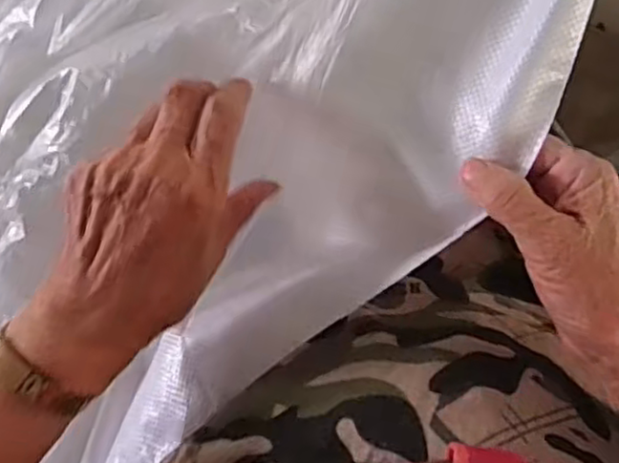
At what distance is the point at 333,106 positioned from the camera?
33.6cm

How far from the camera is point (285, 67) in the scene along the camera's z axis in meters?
0.344

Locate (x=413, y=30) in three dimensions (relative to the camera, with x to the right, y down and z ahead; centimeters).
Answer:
(5.1, -10.0, 31.2)

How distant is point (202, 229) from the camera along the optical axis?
31.9 centimetres

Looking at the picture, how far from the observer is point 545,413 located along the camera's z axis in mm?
306

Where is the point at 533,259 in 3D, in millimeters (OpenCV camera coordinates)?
(97, 10, 282)

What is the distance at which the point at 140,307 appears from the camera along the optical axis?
1.046 feet

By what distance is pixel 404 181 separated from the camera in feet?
1.084

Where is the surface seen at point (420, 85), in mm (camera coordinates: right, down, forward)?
(55, -73, 316)

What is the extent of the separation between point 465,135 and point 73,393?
210 mm

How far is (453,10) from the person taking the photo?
306mm

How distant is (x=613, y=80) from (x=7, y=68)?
2.235 feet

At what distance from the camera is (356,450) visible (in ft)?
0.998

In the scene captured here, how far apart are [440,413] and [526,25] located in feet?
0.587

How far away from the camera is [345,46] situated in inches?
12.73
